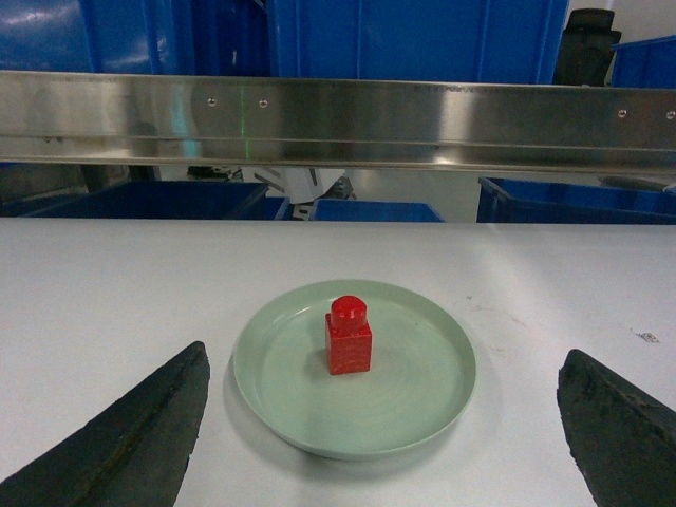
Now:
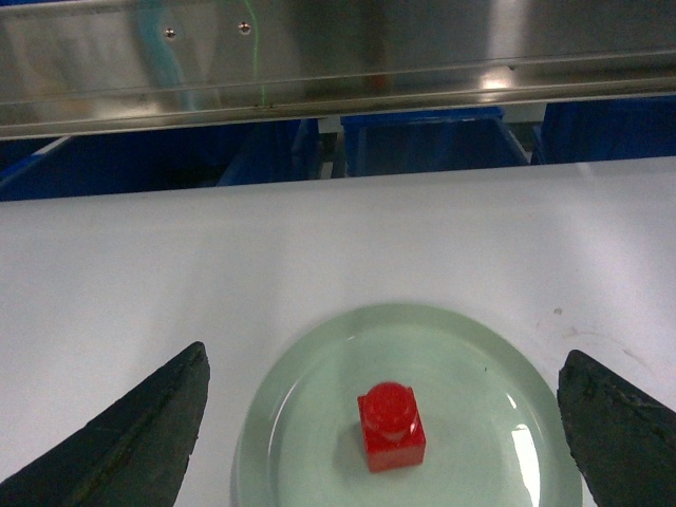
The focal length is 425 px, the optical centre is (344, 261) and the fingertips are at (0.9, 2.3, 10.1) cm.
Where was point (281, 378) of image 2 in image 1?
[265, 320]
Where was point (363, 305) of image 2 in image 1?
[331, 280]
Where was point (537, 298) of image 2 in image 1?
[454, 290]
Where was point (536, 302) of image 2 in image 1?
[453, 292]
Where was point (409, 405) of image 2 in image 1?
[363, 310]
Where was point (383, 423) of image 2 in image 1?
[344, 318]
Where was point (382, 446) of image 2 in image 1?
[342, 339]
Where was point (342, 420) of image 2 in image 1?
[311, 349]
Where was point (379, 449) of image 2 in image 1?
[340, 342]
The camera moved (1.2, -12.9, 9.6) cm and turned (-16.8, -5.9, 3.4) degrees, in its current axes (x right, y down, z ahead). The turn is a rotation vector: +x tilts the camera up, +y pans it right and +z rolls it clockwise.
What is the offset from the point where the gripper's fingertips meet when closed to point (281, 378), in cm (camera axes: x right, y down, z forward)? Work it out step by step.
Match in image 1: (265, 320)
Lens distortion: small
With the camera's turn undone = (265, 320) rotated by (16.8, 5.9, -3.4) degrees = (310, 198)
Shift in y = 198 - 378 = -180 px
Pixels from centre = 198 - 261 = -63 px
Depth = (focal length · move down - pixels from centre · move ahead) / shift = (425 · (-12.9) - (-63) · 9.6) / (-180) = (-5482.5 - (-604.8)) / (-180) = -4877.7 / (-180) = 27.1 cm
Right of the camera = (x - centre x) · depth / focal length = (281 - 344) · 27.1 / 425 = -4.0 cm
Down from the camera = (y - centre y) · depth / focal length = (378 - 261) · 27.1 / 425 = 7.5 cm
From the fingertips = (right, down, depth) - fingertips = (-4.0, 7.5, 27.1) - (0.9, 2.3, 10.1) = (-4.9, 5.2, 17.0) cm
Between the fingers? no
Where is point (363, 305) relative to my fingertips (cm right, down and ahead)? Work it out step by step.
Match in image 1: (331, 280)
Lens distortion: small
With the camera's turn undone = (331, 280) rotated by (16.8, 5.9, -3.4) degrees = (373, 152)
Shift in y = 152 - 305 = -153 px
Pixels from centre = 152 - 261 = -109 px
Depth = (focal length · move down - pixels from centre · move ahead) / shift = (425 · (-12.9) - (-109) · 9.6) / (-153) = (-5482.5 - (-1046.4)) / (-153) = -4436.1 / (-153) = 29.0 cm
Right of the camera = (x - centre x) · depth / focal length = (363 - 344) · 29.0 / 425 = 1.3 cm
Down from the camera = (y - centre y) · depth / focal length = (305 - 261) · 29.0 / 425 = 3.0 cm
From the fingertips = (right, down, depth) - fingertips = (1.3, 3.0, 29.0) - (0.9, 2.3, 10.1) = (0.4, 0.7, 18.9) cm
Between the fingers? no
